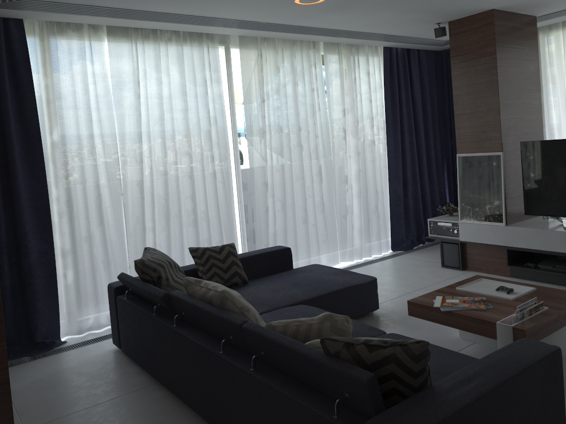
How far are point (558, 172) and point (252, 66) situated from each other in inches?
120

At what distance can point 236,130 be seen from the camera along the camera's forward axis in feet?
16.8

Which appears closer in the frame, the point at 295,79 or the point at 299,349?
the point at 299,349

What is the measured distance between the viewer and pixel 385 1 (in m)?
4.05

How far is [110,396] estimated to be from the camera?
317cm

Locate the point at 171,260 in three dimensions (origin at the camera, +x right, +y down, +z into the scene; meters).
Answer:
(-0.82, 0.36, 3.77)

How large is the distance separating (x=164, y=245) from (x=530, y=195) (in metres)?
3.45

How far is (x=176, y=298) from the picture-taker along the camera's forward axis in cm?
301

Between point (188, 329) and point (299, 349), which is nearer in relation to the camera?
point (299, 349)

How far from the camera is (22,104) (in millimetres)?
3830

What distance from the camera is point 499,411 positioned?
6.19 feet

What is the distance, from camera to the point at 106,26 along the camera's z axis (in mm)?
4207

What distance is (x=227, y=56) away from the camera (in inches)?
197

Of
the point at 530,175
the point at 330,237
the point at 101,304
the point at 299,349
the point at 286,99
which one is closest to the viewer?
the point at 299,349

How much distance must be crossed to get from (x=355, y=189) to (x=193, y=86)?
2322 mm

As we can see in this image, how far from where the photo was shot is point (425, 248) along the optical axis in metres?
6.46

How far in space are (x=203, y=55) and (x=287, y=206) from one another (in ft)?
5.87

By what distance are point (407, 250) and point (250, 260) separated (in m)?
2.68

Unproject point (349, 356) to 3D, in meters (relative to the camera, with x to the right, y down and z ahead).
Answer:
(0.25, 0.54, 1.94)

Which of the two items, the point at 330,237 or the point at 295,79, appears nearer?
the point at 295,79

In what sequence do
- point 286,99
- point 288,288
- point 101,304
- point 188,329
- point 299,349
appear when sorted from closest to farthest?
point 299,349
point 188,329
point 288,288
point 101,304
point 286,99

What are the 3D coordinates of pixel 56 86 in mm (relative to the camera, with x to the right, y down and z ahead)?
(-1812, -1006, 3977)

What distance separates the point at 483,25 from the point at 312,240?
9.15 feet
